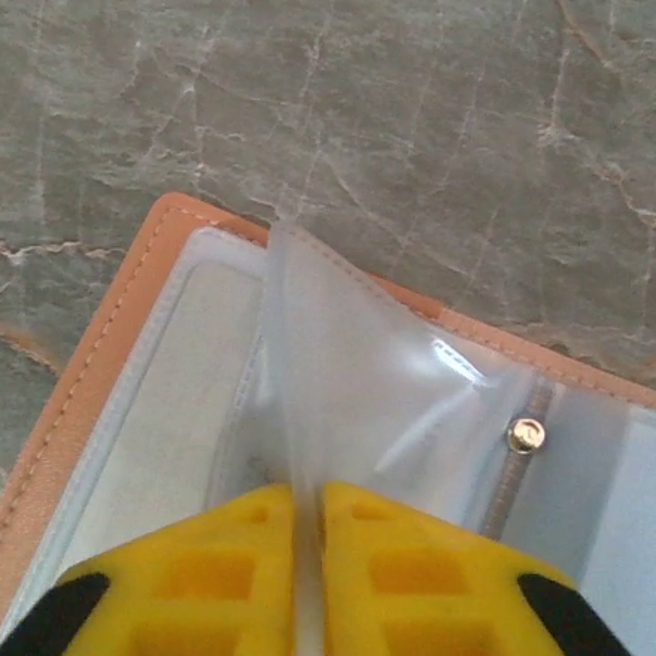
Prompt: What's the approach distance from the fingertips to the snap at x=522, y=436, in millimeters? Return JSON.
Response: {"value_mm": 15}

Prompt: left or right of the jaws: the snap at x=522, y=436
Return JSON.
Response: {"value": "right"}

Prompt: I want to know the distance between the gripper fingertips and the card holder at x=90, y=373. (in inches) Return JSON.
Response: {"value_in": 2}

